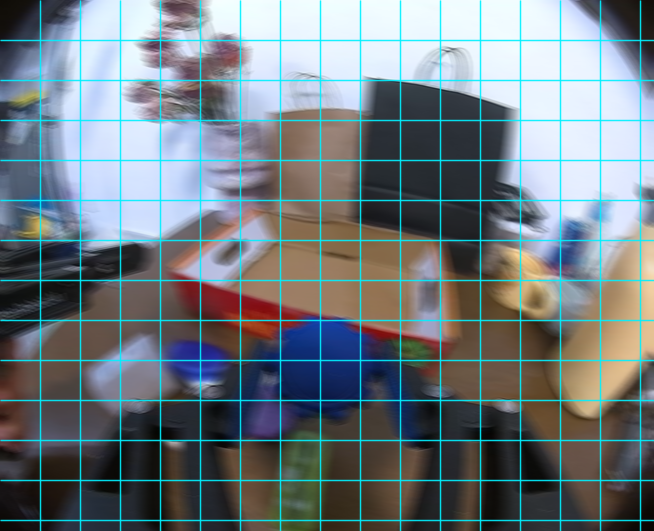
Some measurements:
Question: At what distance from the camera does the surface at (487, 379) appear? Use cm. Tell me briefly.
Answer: 23.4 cm from the camera.

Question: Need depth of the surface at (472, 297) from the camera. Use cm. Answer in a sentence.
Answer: It's roughly 36.4 cm from the lens.

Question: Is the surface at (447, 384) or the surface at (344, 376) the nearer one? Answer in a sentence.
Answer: It's the surface at (344, 376).

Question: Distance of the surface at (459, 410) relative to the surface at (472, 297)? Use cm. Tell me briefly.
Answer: Approximately 36.6 cm.

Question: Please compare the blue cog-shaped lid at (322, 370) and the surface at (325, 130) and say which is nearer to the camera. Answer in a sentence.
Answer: The blue cog-shaped lid at (322, 370) is closest.

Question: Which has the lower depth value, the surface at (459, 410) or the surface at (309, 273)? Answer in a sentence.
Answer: It looks like the surface at (459, 410) is nearer.

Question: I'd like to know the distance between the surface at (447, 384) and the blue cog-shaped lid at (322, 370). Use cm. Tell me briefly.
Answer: Estimated: 20.7 cm.

